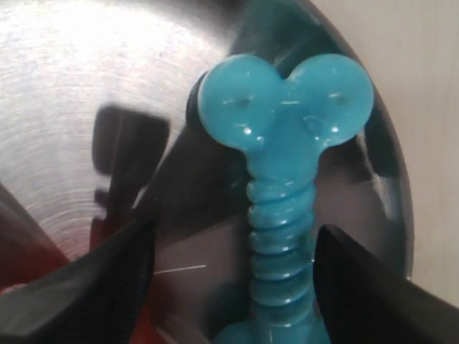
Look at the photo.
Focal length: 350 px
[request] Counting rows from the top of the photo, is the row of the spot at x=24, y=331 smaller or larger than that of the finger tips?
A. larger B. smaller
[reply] A
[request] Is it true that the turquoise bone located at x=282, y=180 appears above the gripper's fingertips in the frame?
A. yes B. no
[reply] A
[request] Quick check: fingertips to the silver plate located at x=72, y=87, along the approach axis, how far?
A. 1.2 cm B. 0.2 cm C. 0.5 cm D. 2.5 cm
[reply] D
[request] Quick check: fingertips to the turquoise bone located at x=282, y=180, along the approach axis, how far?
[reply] 1.1 cm
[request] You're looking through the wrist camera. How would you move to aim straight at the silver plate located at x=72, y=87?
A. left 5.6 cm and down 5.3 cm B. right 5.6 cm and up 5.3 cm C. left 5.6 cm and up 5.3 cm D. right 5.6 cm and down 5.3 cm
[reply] C
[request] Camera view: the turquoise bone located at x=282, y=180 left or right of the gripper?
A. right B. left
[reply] A
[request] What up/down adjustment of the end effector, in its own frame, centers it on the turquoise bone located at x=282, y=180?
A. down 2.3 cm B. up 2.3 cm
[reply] B
